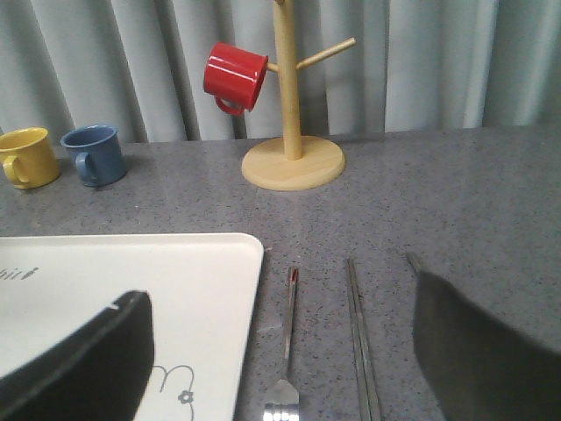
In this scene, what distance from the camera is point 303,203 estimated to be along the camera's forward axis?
0.532 metres

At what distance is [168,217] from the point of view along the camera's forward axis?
0.530m

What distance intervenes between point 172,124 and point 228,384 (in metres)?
0.489

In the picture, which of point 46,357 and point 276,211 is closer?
point 46,357

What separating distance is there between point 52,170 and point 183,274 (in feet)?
1.092

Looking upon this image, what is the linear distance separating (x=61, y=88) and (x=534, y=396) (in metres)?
0.772

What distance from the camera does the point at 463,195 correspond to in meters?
0.518

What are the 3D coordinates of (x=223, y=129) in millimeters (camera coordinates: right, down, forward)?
(-90, -119, 725)

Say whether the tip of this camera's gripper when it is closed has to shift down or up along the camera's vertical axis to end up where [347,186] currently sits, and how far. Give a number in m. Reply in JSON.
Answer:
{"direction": "up", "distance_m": 0.050}

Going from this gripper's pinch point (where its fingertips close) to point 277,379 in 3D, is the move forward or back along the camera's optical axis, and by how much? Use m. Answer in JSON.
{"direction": "forward", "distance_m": 0.217}

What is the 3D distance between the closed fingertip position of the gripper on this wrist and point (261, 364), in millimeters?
250

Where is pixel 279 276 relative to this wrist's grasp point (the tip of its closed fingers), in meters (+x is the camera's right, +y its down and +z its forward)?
(-0.002, 0.044, 0.311)

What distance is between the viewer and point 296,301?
15.70 inches

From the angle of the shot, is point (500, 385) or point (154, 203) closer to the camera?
point (500, 385)

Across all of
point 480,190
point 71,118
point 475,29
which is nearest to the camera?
point 480,190

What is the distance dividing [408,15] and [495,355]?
60.1 centimetres

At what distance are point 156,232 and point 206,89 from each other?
0.195 meters

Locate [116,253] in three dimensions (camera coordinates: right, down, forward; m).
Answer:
(-0.176, 0.058, 0.473)

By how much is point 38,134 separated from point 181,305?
405 mm

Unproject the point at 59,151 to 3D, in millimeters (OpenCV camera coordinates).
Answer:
(-365, -82, 726)

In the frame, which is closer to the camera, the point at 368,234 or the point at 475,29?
the point at 368,234

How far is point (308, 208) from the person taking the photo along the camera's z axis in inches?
20.63

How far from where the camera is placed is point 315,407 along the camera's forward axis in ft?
1.022

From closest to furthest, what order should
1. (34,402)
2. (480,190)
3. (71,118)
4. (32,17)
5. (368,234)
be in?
(34,402) < (368,234) < (480,190) < (32,17) < (71,118)

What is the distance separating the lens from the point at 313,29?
0.635 m

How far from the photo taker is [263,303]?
0.400m

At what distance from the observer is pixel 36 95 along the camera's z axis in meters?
0.732
